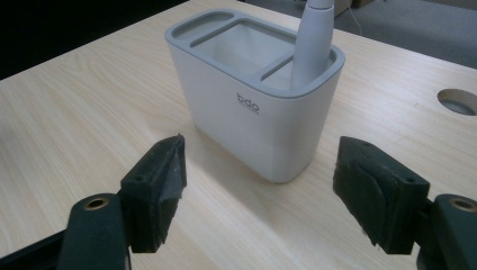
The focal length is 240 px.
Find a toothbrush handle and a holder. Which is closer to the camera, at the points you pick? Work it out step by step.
Toothbrush handle: pixel (312, 45), depth ≈ 15.7 cm
Holder: pixel (248, 113), depth ≈ 18.0 cm
Depths: 15.7 < 18.0
Answer: toothbrush handle
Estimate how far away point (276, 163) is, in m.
0.208
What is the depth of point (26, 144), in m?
0.289
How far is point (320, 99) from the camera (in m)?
0.168
